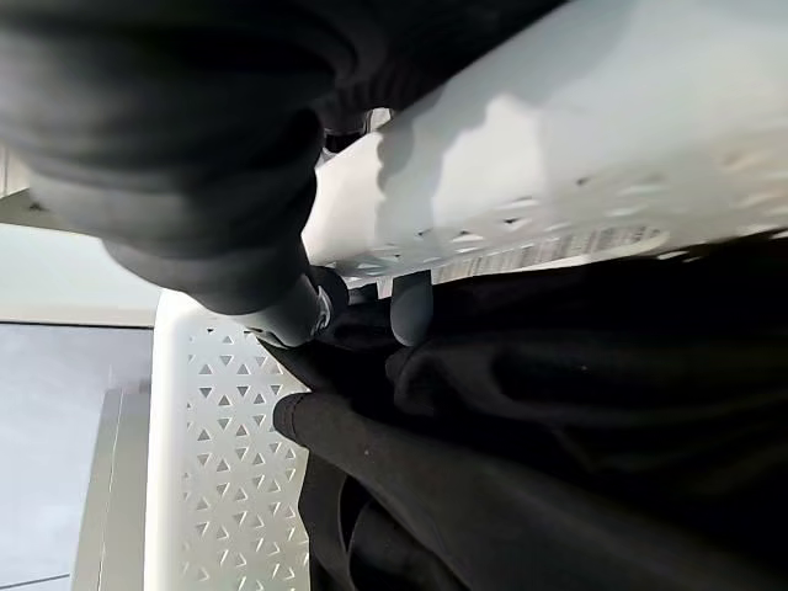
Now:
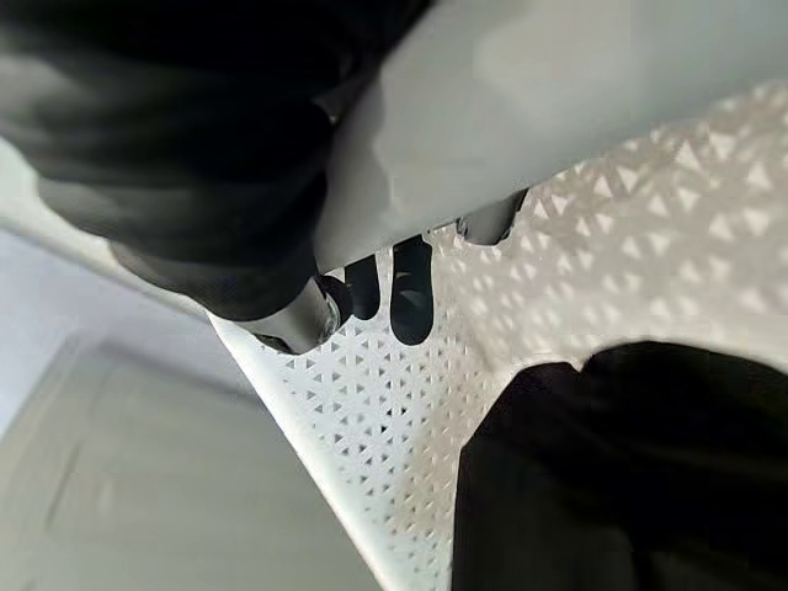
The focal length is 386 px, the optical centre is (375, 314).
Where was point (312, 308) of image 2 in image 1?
on the gripper
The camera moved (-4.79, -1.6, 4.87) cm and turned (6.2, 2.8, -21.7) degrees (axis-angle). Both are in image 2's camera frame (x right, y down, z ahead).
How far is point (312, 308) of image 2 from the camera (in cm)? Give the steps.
Same point in image 1: it moves with the camera, so can't triangulate
Depth by eye ≈ 9.7 cm
